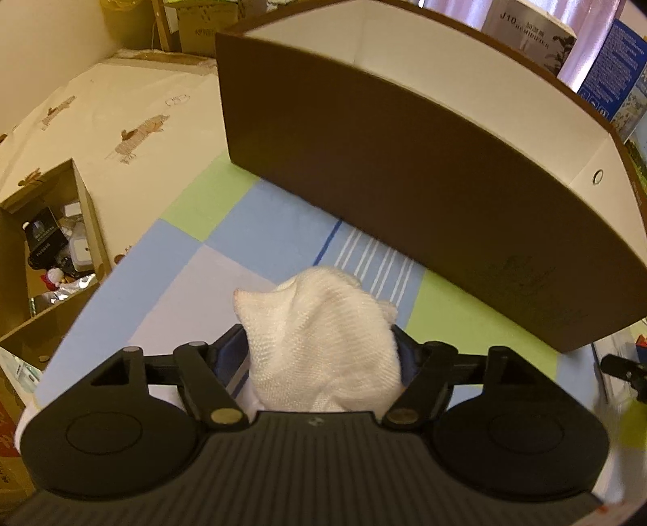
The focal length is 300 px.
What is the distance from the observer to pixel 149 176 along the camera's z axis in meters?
0.570

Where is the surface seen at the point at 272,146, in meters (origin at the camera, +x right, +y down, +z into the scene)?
(-0.030, -0.075, 0.196)

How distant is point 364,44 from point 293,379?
380 millimetres

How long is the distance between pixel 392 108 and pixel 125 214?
0.572 m

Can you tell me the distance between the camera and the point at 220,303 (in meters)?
0.181

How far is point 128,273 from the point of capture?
0.183m

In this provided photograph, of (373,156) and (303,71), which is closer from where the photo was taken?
(303,71)

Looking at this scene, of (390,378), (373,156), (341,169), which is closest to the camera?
(390,378)

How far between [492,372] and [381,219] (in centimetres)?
13.4

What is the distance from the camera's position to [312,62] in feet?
0.423

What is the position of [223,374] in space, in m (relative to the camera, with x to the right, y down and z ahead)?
(-0.035, 0.046, 0.106)

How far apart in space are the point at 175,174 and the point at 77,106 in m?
0.678

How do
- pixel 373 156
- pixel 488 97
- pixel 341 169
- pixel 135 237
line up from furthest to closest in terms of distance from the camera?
1. pixel 135 237
2. pixel 488 97
3. pixel 341 169
4. pixel 373 156

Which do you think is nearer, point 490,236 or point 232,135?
point 490,236

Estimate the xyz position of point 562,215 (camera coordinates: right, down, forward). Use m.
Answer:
(0.123, -0.020, 0.112)

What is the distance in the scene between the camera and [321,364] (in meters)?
0.122

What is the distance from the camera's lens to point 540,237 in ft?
0.426

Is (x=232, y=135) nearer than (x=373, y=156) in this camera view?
No

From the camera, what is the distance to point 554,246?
0.127 meters

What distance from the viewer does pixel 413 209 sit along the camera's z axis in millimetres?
173

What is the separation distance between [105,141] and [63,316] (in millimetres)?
554

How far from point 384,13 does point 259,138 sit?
0.244 m

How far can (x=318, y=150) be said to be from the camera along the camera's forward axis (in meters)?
0.177
